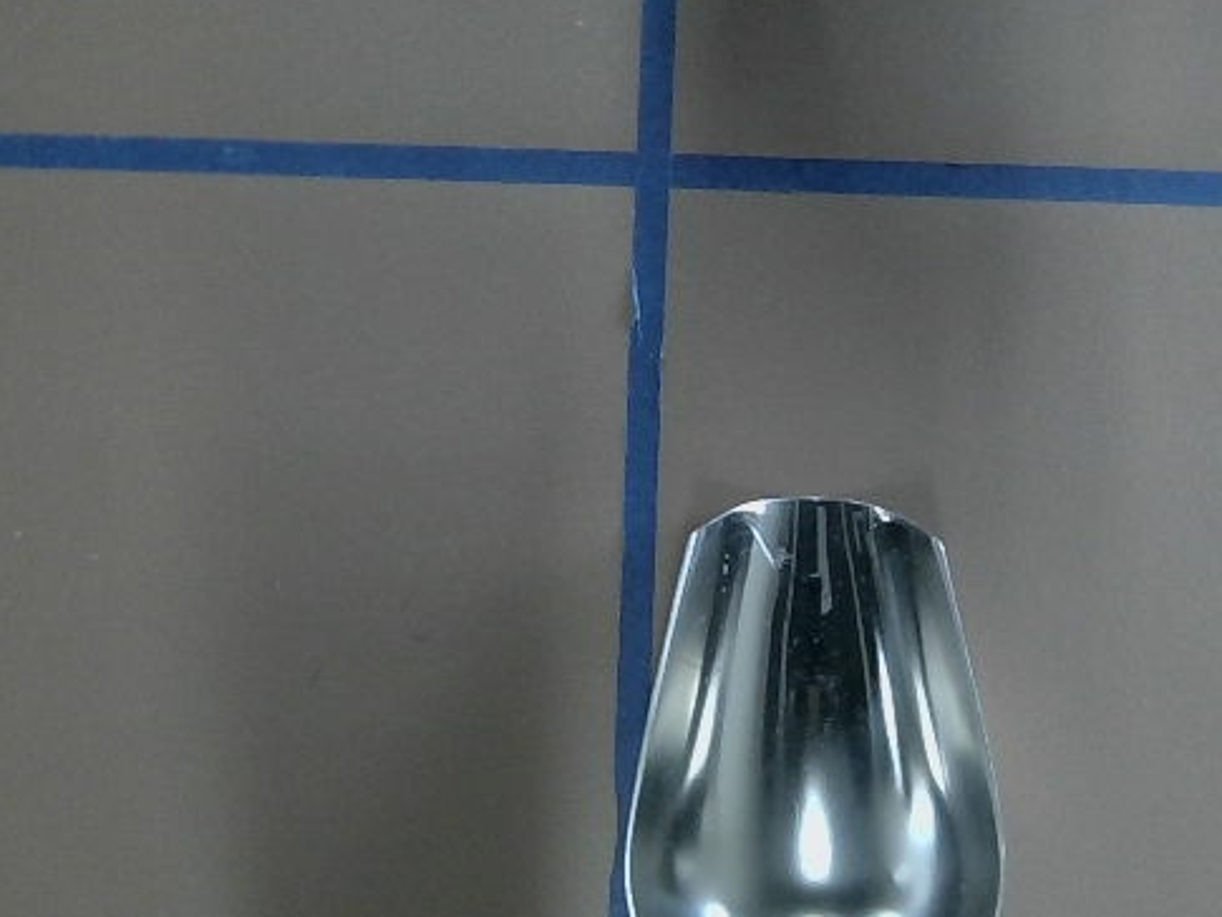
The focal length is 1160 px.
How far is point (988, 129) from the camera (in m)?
0.343
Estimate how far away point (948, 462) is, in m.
0.343
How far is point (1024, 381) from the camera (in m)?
0.343
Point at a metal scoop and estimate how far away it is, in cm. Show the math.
Position in the image: (812, 812)
Opposite edges: (630, 803), (1002, 872)
Apparent span = √((1002 - 630)² + (872 - 803)²) = 378 px
True span ≈ 10.5 cm
Distance = focal length × true span / apparent span = 1160 × 10.5 / 378 = 32.2 cm
